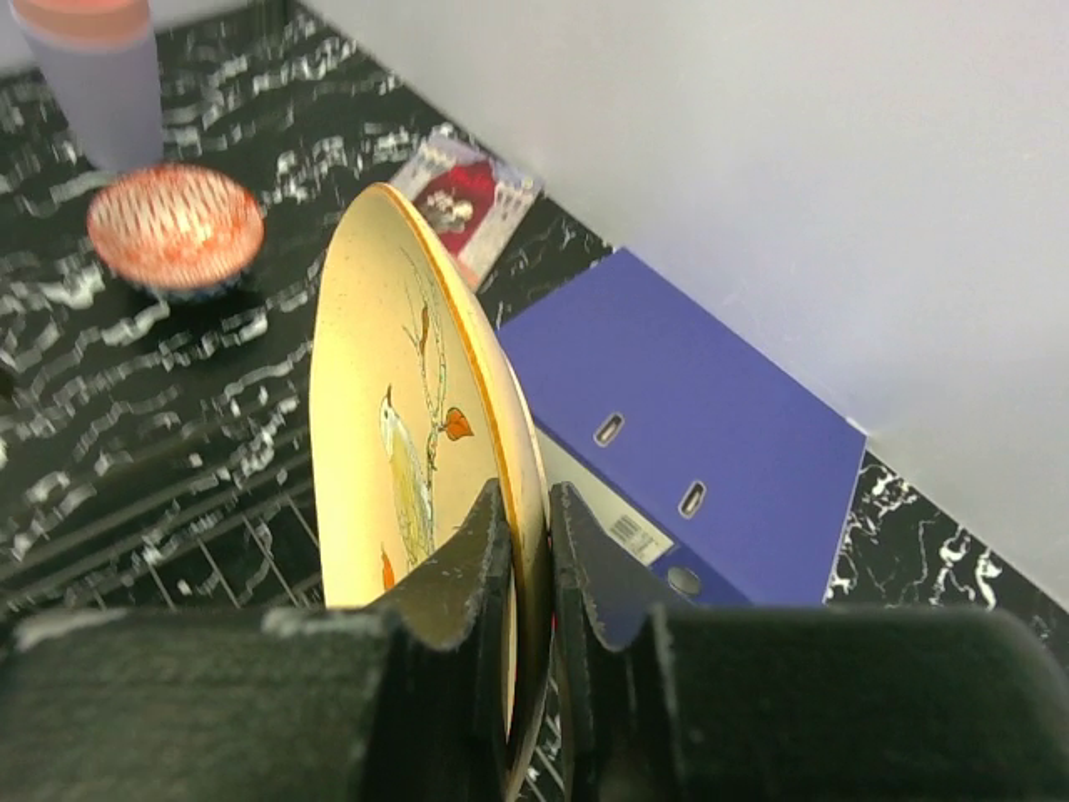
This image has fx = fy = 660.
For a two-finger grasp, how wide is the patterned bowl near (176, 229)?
My estimate is 12.3 centimeters.
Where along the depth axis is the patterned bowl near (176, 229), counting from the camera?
52.7 centimeters or so.
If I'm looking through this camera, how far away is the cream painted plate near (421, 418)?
Looks like 21.9 centimeters.
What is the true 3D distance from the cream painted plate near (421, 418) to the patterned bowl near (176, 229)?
I get 42.8 centimeters.
